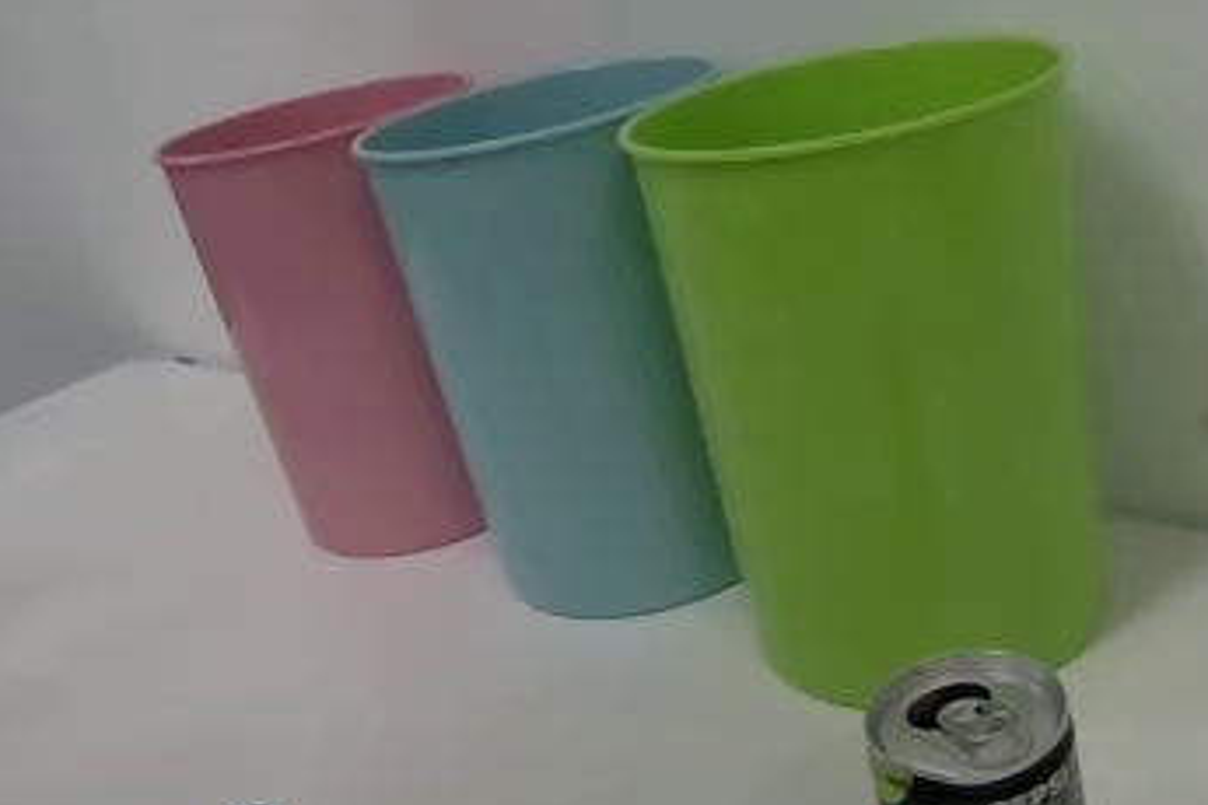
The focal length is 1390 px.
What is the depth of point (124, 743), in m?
0.609
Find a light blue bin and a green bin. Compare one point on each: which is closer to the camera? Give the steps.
Light blue bin: at (526, 260), depth ~ 55.6 cm
Green bin: at (884, 330), depth ~ 45.9 cm
Comparison: 45.9 < 55.6
Closer: green bin
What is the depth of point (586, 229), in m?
0.553
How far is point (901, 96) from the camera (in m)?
0.559
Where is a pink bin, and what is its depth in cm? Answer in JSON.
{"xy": [281, 218], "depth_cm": 64.6}
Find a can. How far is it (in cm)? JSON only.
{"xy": [982, 803], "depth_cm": 33.1}
